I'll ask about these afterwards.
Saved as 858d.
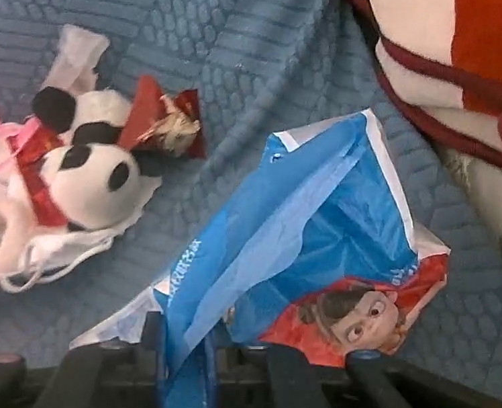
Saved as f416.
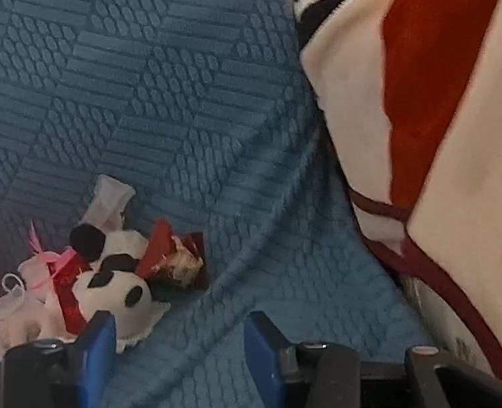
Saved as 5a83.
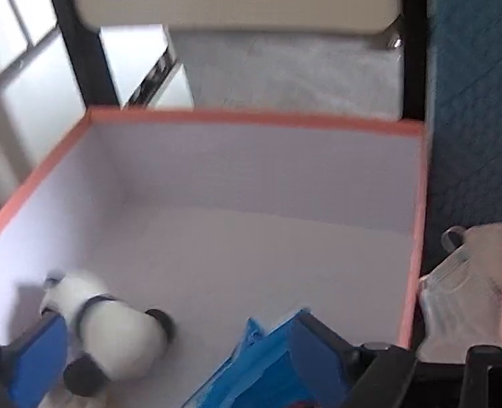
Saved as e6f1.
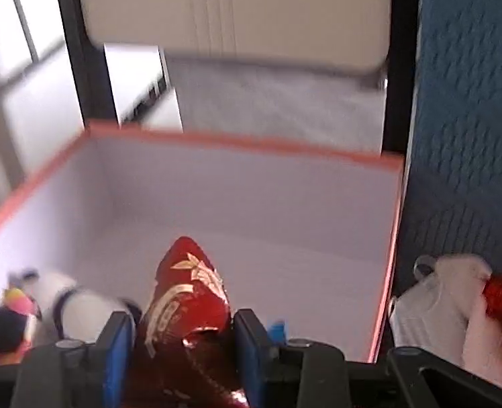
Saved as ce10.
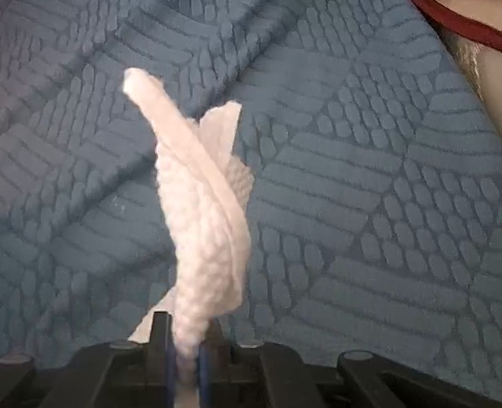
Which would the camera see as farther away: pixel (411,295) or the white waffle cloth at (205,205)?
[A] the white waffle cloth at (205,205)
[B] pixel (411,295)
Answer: [B]
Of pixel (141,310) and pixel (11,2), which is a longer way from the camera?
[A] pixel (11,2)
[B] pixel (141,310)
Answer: [A]
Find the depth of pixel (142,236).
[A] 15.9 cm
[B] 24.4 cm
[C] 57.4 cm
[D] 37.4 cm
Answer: [B]
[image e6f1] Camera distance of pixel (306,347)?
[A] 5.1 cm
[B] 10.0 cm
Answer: [B]
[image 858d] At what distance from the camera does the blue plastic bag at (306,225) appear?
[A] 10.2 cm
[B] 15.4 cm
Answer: [B]
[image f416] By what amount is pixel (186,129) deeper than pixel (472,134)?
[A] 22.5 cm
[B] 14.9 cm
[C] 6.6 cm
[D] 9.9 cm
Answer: [A]
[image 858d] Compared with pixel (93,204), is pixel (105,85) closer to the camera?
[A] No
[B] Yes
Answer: [A]
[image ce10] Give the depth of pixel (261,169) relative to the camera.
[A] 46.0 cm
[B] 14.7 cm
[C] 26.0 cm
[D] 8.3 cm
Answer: [C]
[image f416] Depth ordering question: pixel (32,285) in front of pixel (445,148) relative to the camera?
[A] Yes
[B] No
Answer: [B]
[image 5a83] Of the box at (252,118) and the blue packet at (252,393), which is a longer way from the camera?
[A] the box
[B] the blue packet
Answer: [A]
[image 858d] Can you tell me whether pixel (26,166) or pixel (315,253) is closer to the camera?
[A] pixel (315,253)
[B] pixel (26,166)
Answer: [A]
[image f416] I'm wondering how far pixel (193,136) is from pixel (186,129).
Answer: 0.9 cm
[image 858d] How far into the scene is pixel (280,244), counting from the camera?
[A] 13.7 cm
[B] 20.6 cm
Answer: [A]
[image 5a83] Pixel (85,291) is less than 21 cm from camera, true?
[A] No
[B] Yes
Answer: [A]
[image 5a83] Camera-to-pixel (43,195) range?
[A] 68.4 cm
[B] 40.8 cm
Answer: [B]
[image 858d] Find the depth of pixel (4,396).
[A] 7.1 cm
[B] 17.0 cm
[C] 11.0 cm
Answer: [A]
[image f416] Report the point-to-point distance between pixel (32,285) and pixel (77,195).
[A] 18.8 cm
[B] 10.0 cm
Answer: [B]
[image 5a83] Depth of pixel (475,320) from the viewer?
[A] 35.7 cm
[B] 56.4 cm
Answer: [A]
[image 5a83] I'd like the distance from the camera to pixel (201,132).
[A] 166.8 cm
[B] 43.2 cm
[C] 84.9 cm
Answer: [B]
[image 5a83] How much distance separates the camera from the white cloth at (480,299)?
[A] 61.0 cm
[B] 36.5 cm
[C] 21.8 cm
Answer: [B]
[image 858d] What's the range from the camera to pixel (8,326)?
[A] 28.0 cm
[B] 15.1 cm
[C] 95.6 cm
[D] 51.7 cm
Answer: [A]
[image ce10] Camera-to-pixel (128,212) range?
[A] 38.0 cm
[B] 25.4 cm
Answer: [B]
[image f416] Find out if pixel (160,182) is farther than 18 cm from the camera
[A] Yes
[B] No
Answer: [A]
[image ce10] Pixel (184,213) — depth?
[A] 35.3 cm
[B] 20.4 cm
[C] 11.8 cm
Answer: [C]
